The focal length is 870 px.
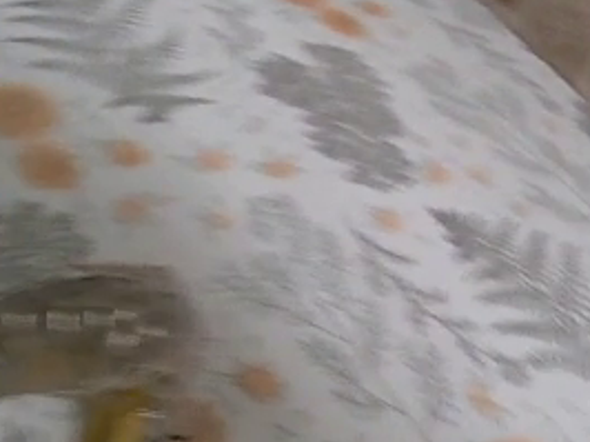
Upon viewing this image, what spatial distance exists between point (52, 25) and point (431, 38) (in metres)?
0.258

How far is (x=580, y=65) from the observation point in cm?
64.7

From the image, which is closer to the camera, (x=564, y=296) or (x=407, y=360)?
(x=407, y=360)

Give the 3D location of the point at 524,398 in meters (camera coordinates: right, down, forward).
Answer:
(0.105, 0.081, 0.391)

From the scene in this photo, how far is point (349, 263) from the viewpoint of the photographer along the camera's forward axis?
418 mm

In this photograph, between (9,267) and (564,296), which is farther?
(564,296)

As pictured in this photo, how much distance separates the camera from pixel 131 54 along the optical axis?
48.3cm

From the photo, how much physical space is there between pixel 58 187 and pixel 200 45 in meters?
0.152

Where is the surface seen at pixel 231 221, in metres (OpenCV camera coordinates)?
(-0.030, 0.000, 0.414)

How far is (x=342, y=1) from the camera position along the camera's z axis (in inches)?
23.54

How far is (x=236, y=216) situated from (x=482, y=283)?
0.426ft

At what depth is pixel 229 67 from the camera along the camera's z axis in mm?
503

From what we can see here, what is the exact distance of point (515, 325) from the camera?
424 mm

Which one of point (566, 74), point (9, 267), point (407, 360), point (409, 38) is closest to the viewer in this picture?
point (9, 267)

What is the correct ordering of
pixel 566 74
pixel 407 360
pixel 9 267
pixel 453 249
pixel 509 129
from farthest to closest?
pixel 566 74, pixel 509 129, pixel 453 249, pixel 407 360, pixel 9 267

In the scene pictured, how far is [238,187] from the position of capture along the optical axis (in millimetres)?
432

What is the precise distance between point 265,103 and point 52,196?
145 millimetres

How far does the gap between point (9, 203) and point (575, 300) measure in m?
0.285

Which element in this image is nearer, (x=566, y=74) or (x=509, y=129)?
(x=509, y=129)

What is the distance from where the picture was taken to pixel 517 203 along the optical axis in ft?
1.627

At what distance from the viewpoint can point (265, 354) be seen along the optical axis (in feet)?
1.194

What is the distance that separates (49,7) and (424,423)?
0.307 m

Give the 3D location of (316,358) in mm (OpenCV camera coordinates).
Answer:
(9, 59, 371)
